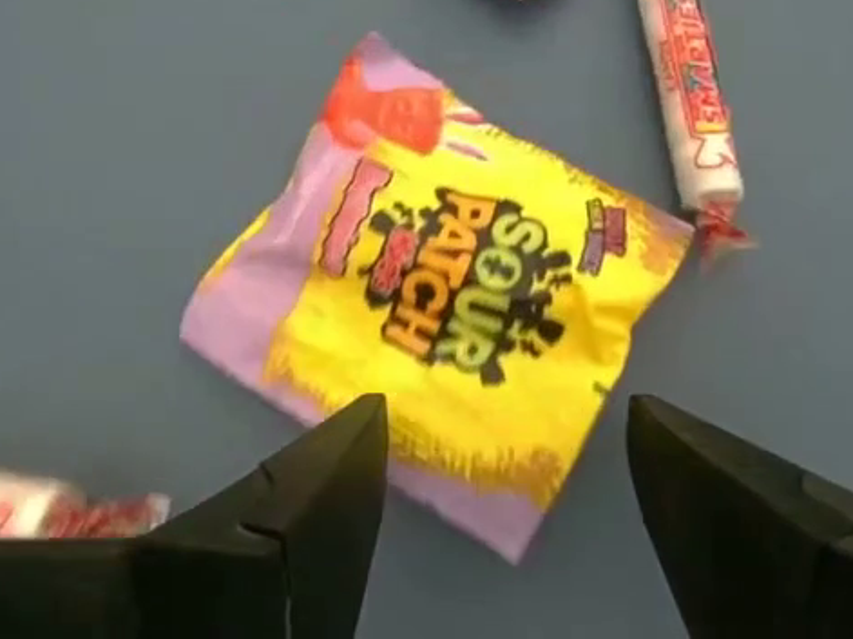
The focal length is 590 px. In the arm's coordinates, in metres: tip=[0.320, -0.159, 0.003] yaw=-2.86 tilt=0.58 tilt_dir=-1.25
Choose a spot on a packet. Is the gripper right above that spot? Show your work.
Packet: at (444, 276)
Spot straight below the gripper: (514, 416)
Gap right in the picture ≈ -0.014 m
Gap up in the picture ≈ 0.027 m
Picture right, in the arm's axes = (cos(yaw), sin(yaw)) = (cos(-2.86), sin(-2.86)) = (-0.961, -0.278)
Picture up, in the arm's axes = (-sin(yaw), cos(yaw)) = (0.278, -0.961)
Move = gap right × picture right + gap up × picture up = -0.014 × (-0.961, -0.278) + 0.027 × (0.278, -0.961) = (0.021, -0.022) m
Target = tip + move = (0.320, -0.159) + (0.021, -0.022) = (0.341, -0.181) m
Length of the move = √(0.021² + (-0.022)²) = 0.030 m
Lined up (within 0.02 m)? 0.030 ≥ 0.02, so no
